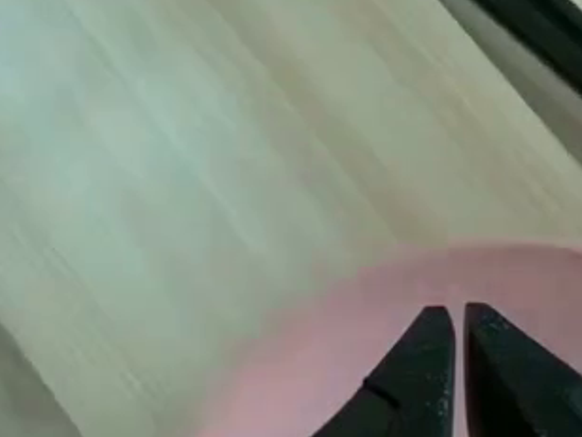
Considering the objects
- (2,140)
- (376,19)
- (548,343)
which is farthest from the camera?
(2,140)

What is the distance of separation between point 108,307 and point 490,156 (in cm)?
14.7

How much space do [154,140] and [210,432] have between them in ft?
0.350

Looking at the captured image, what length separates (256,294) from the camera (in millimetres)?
222

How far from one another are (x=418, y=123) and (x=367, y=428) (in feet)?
0.550

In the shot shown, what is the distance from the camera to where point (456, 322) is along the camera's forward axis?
0.199 meters

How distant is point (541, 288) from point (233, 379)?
0.110m

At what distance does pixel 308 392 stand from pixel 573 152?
133mm

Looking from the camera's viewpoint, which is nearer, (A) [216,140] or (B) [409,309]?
(B) [409,309]

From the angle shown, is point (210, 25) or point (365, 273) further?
point (210, 25)

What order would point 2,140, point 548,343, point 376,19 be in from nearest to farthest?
point 548,343 < point 376,19 < point 2,140

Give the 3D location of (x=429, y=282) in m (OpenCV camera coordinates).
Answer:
(0.048, 0.022, 0.206)

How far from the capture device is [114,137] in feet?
0.798

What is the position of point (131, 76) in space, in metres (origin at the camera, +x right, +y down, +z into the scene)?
(-0.059, -0.053, 0.245)

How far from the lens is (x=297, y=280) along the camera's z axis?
0.718 ft

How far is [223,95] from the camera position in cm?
23.5

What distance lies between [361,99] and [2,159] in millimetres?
139

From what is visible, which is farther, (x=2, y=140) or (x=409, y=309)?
(x=2, y=140)

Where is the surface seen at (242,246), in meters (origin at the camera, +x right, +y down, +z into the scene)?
(-0.016, 0.010, 0.225)

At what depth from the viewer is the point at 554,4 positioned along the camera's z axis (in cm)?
22.8

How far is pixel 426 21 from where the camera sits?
219 mm

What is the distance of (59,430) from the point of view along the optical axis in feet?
0.919

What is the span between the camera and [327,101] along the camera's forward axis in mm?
225
